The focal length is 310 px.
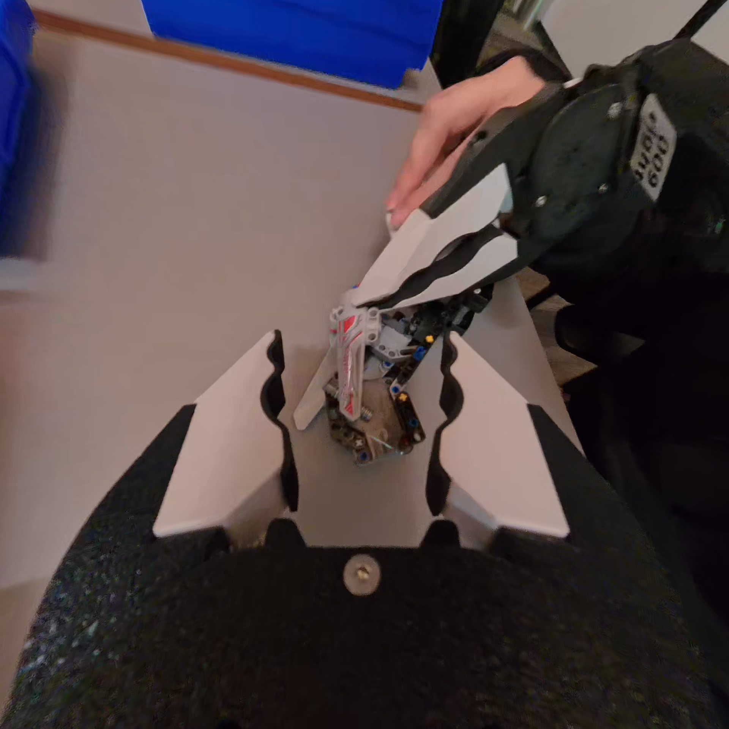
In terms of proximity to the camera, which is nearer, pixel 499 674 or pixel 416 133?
pixel 499 674

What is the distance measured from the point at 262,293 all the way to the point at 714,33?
3.041 metres

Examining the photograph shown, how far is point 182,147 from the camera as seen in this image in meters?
0.259

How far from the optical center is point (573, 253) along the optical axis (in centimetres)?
28.8

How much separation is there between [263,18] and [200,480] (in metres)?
0.428

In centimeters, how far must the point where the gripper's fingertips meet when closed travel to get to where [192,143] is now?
25.5

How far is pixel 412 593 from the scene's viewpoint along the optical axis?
0.156ft

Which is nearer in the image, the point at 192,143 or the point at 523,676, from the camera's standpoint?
the point at 523,676

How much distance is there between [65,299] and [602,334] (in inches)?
21.82

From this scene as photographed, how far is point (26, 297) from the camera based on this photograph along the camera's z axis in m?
0.187

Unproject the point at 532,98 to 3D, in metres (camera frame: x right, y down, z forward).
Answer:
(0.074, -0.117, 0.134)

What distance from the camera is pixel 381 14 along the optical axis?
307mm

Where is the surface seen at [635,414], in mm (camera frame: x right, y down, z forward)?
(255, 47, 288)

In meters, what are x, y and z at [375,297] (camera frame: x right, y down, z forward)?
(0.007, -0.039, 0.180)

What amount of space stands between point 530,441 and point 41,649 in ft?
0.325

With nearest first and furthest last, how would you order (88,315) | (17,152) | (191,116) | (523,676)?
(523,676) → (88,315) → (17,152) → (191,116)

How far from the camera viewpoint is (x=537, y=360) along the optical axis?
30.5cm

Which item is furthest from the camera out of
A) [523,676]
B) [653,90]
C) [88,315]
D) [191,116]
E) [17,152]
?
[191,116]

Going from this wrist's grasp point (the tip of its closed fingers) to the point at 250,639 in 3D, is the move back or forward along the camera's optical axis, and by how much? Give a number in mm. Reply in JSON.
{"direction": "back", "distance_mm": 110}

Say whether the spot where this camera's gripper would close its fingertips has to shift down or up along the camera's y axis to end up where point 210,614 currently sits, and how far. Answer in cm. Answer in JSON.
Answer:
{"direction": "down", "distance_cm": 5.2}

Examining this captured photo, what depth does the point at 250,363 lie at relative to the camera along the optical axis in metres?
0.108

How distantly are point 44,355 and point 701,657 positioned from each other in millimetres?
489

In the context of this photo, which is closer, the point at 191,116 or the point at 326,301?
the point at 326,301

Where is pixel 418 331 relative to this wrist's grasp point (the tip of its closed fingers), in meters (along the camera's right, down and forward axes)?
(0.040, -0.009, 0.070)

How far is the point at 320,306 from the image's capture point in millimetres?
249

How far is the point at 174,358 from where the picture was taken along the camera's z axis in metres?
0.202

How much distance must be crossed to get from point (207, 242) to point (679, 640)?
0.949 feet
